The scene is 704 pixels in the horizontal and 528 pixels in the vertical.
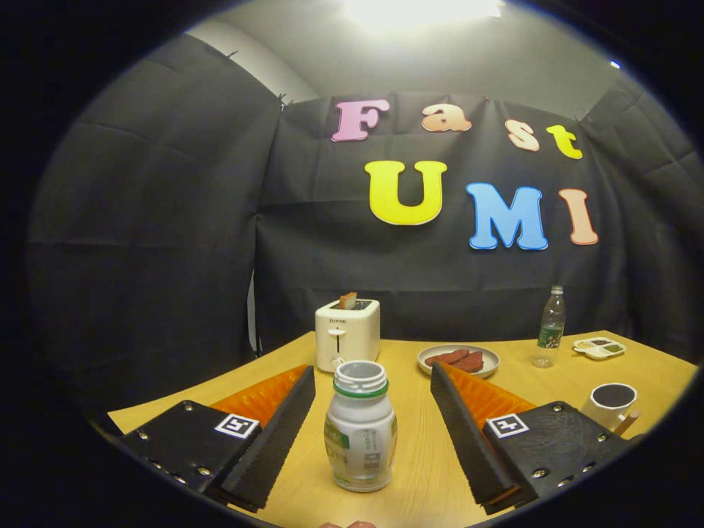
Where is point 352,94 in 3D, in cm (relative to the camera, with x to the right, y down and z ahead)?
(-3.4, -100.0, 93.4)

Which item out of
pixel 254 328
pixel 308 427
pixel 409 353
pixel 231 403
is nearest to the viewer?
pixel 231 403

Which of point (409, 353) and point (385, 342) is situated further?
point (385, 342)

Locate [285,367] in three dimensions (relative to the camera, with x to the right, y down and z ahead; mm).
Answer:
(-150, 254, 463)

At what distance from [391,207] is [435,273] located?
306 millimetres

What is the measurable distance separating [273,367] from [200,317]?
0.370m

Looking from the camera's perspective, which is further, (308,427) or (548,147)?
(548,147)

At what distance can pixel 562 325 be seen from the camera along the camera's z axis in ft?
1.165

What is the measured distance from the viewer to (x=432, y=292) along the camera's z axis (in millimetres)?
766

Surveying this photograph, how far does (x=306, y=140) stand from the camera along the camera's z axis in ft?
3.024

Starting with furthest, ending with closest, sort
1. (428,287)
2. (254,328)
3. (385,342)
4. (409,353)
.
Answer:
(254,328), (428,287), (385,342), (409,353)

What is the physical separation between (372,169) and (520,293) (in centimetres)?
76.1

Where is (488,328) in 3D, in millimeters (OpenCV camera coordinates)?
(470, 256, 713)

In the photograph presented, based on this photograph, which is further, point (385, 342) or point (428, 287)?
point (428, 287)

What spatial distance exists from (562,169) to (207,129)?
4.885 ft

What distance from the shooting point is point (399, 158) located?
0.842 metres

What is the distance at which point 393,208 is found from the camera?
81.8 cm

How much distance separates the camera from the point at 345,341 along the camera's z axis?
427 mm

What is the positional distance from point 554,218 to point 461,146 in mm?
508

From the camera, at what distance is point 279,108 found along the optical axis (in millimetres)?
951

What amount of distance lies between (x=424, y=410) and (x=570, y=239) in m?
0.939

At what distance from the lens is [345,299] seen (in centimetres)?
50.8

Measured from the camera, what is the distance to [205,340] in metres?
0.649
